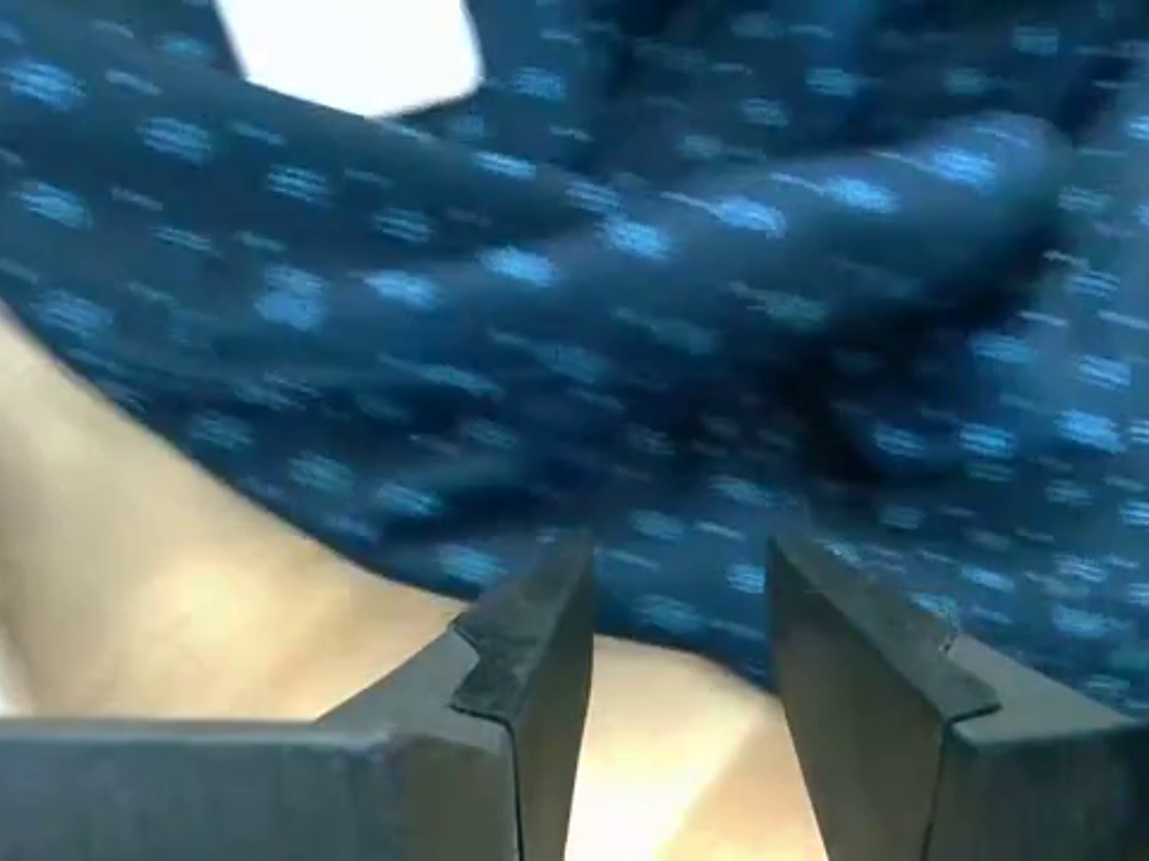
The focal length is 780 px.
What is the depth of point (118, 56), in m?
0.118
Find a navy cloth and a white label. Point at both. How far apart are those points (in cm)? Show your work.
Navy cloth: at (865, 271), depth ≈ 14.1 cm
White label: at (377, 58), depth ≈ 14.5 cm
Difference in the image plane ≈ 10.0 cm
Depth difference = 14.5 - 14.1 = 0.4 cm
Straight-line distance = √(difference in the image plane² + depth difference²) = √(10.0² + 0.4²) = 10.0 cm
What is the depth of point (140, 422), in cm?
12.6
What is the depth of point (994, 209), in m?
0.143
